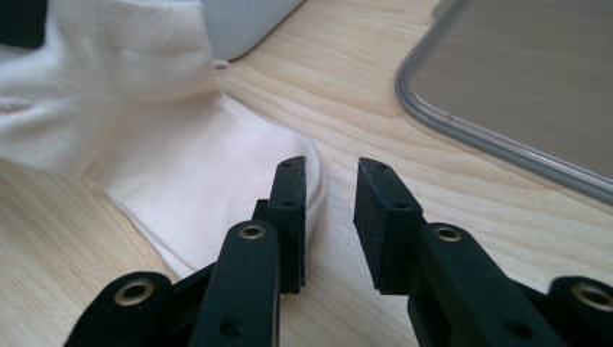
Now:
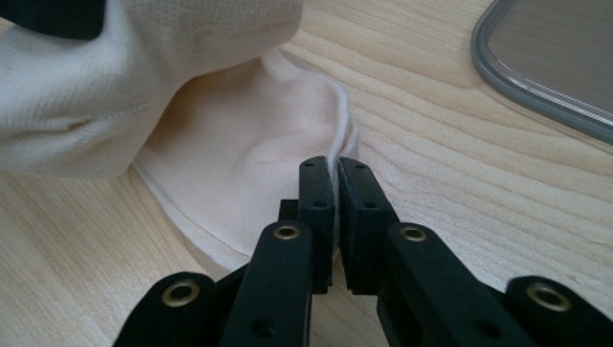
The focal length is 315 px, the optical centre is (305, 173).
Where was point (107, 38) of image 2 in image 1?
moved
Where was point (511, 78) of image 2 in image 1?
[424, 110]
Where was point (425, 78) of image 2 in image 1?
[360, 111]
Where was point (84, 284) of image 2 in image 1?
[80, 287]
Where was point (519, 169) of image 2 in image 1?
[429, 179]
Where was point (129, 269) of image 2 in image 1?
[118, 273]
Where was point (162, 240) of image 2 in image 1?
[146, 248]
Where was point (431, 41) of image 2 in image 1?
[366, 80]
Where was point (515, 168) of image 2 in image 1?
[426, 178]
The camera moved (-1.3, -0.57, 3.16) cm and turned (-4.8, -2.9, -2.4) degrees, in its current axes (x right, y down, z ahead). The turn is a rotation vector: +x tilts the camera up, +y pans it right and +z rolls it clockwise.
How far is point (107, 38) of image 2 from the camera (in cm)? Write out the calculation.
Match in image 1: it moved, so can't triangulate
Estimated depth ≈ 7.7 cm
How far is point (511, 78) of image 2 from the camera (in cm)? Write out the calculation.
Match in image 1: (424, 110)
Lens distortion: small
Corrected for the turn = (424, 110) rotated by (4.8, 2.9, 2.4) degrees = (448, 86)
Parallax in x = 448 − 511 = -63 px
Pixels from centre = 448 − 305 = 143 px
Depth = (focal length × move right − pixels from centre × move ahead) ÷ parallax = (315 × (-1.3) − 143 × 3.16) ÷ (-63) = (-409.5 − 451.88) ÷ (-63) = -861.38 ÷ (-63) = 13.7 cm
